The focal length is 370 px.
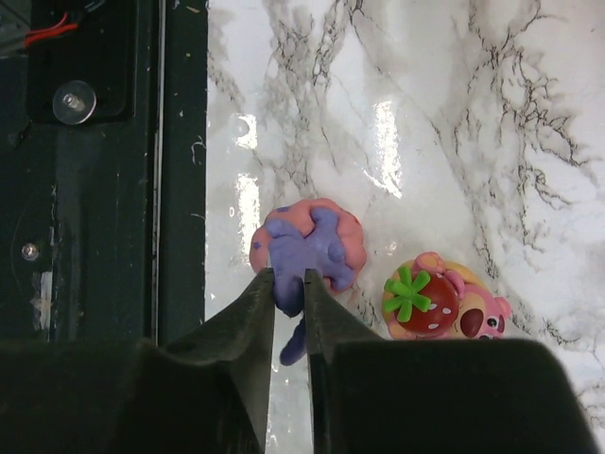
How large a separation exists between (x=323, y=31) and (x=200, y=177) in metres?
0.124

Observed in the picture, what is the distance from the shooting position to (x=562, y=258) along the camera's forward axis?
21.2 cm

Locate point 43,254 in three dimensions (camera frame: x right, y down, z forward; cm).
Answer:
(-16.9, 1.7, 23.7)

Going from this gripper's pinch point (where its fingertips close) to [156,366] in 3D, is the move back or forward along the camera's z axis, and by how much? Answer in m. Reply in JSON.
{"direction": "back", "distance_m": 0.110}

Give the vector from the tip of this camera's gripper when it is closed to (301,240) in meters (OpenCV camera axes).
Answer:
(0.004, -0.014, 0.040)

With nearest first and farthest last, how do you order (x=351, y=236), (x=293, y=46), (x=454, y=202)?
(x=351, y=236), (x=454, y=202), (x=293, y=46)

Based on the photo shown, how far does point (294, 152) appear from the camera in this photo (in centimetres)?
23.3

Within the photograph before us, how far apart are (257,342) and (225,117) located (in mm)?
185

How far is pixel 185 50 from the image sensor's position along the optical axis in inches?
9.87

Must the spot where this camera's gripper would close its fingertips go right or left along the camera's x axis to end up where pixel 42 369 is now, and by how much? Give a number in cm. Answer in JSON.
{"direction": "left", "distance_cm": 1.7}

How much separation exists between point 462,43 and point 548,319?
0.174 metres

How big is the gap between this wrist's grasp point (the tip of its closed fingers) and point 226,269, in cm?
9.1

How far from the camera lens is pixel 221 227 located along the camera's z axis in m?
0.232

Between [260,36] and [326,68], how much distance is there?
5.0 centimetres

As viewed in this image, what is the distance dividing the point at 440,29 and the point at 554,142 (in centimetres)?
9.9

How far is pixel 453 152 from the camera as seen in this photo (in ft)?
0.735

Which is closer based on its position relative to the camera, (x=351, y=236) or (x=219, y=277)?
(x=351, y=236)

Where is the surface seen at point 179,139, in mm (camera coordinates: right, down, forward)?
(-83, -59, 244)

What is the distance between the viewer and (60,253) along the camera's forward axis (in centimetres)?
23.8

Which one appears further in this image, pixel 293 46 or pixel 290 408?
pixel 293 46

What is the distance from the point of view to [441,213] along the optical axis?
0.724 feet

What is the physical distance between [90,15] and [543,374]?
31.6cm

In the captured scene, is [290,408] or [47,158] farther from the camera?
[47,158]

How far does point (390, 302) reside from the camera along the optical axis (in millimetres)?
173

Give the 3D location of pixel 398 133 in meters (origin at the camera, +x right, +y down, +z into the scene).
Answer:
(0.058, -0.059, 0.228)

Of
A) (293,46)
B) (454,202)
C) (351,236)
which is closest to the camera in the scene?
(351,236)

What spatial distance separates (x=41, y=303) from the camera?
0.766 feet
